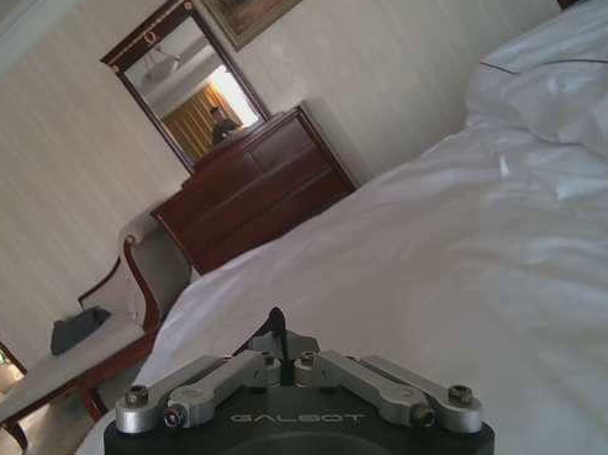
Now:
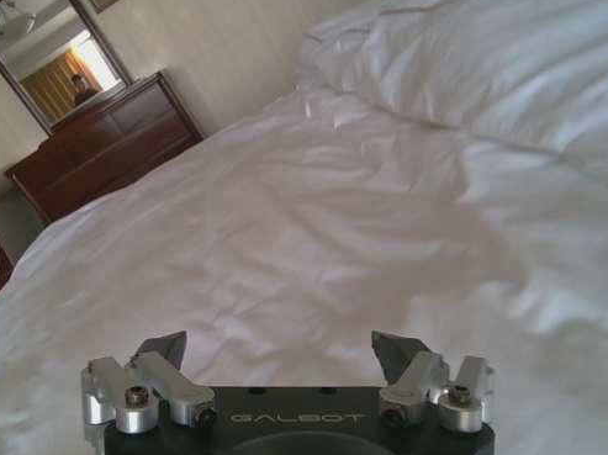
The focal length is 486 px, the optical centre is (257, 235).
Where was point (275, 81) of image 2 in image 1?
[422, 105]
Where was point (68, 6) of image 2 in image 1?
[207, 45]
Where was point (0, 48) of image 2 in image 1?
[147, 90]
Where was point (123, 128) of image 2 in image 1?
[262, 166]
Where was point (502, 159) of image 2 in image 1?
out of view
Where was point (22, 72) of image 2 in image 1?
[166, 109]
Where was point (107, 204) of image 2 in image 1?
[253, 265]
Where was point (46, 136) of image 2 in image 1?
[188, 174]
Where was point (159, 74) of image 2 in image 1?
[299, 108]
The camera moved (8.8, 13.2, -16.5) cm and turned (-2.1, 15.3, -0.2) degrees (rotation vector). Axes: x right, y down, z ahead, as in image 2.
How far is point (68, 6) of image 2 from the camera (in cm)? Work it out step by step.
Same point in image 1: (207, 45)
Lens distortion: small
With the camera's turn undone = (207, 45) rotated by (2.1, -15.3, 0.2) degrees = (68, 10)
Parallax in y = 10 - 6 = 4 px, too small to triangulate
Depth by eye ≈ 307.8 cm
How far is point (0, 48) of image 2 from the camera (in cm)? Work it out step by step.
Same point in image 1: (147, 90)
Lens distortion: small
With the camera's turn undone = (147, 90) rotated by (2.1, -15.3, 0.2) degrees = (-4, 53)
Parallax in y = 53 - 48 = 5 px, too small to triangulate
Depth by eye ≈ 310.9 cm
